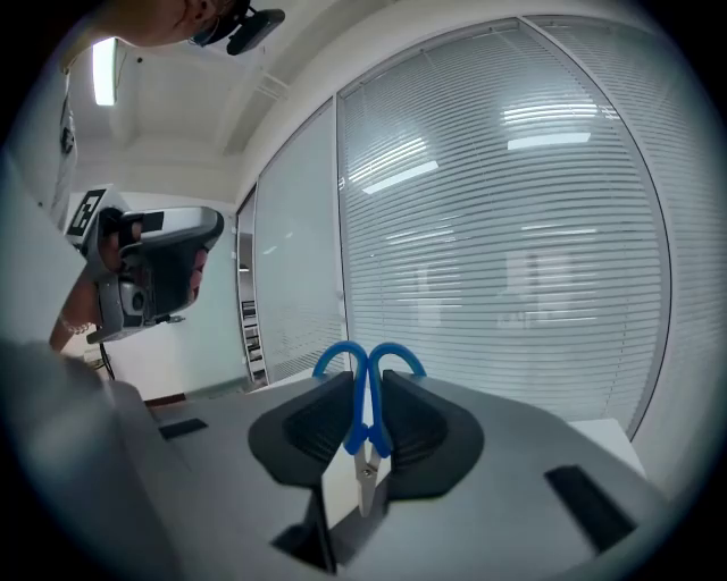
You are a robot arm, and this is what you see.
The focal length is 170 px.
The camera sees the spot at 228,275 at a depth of 70 inches.
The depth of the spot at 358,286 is 26 inches.
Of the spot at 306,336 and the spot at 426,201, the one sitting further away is the spot at 306,336.
